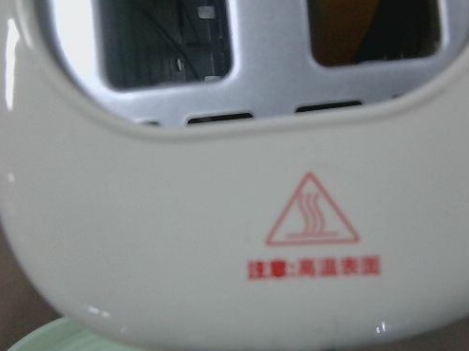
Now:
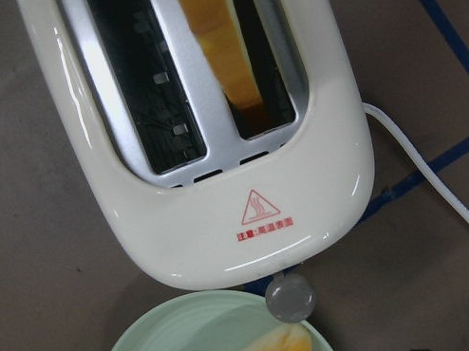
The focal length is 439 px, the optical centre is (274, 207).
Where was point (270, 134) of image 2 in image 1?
[375, 68]
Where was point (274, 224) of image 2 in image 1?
[338, 262]
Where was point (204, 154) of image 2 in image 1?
[226, 71]
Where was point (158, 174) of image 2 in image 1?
[116, 87]
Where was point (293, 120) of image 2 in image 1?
[435, 51]
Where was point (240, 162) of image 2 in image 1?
[297, 109]
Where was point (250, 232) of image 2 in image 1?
[279, 266]
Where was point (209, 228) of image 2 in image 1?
[193, 231]
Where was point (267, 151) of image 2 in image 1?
[360, 101]
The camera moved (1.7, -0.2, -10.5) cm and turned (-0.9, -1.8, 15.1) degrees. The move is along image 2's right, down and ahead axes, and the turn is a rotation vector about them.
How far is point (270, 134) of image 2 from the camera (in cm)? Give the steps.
Match in image 1: (375, 68)
Lens distortion: small
Without the rotation = (375, 68) rotated by (0.9, 1.8, -15.1) degrees = (349, 36)
Shift in y = 36 - 134 = -98 px
Pixels from centre = 36 - 207 = -171 px
Depth = (focal length * move down - pixels from centre * move ahead) / shift = (439 * (-0.2) - (-171) * (-10.5)) / (-98) = (-87.8 - 1795.5) / (-98) = -1883.3 / (-98) = 19.2 cm
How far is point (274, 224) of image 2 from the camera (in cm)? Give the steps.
Match in image 1: (338, 262)
Lens distortion: small
Without the rotation = (338, 262) rotated by (0.9, 1.8, -15.1) degrees = (363, 235)
Shift in x = 363 - 274 = 89 px
Pixels from centre = 363 - 274 = 89 px
Depth = (focal length * move right - pixels from centre * move ahead) / shift = (439 * 1.7 - 89 * (-10.5)) / 89 = (746.3 - (-934.5)) / 89 = 1680.8 / 89 = 18.9 cm
